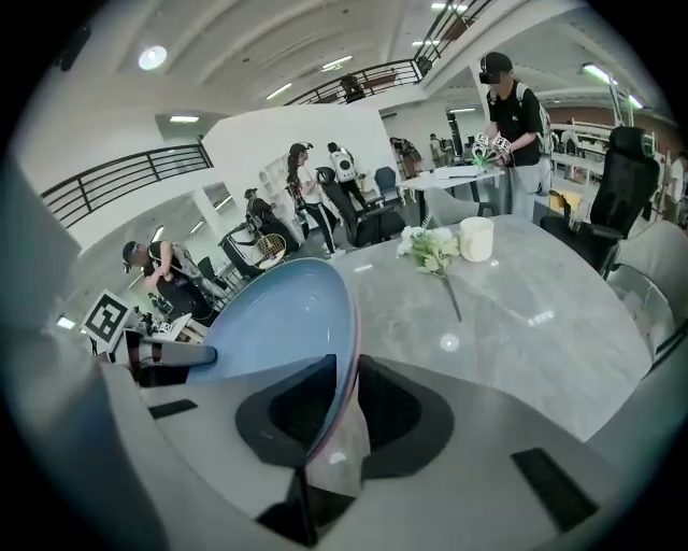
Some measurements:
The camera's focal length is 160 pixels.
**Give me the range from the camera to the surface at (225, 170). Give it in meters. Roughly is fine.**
Maybe 2.96m.

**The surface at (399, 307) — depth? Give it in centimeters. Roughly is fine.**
The camera is 36cm from the surface at (399, 307).

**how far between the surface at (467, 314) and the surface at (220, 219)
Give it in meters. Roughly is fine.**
I get 4.59m.

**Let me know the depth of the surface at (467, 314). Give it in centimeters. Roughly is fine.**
The surface at (467, 314) sits about 27cm away.

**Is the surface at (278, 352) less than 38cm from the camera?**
Yes

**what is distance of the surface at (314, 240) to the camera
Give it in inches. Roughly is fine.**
Its depth is about 132in.

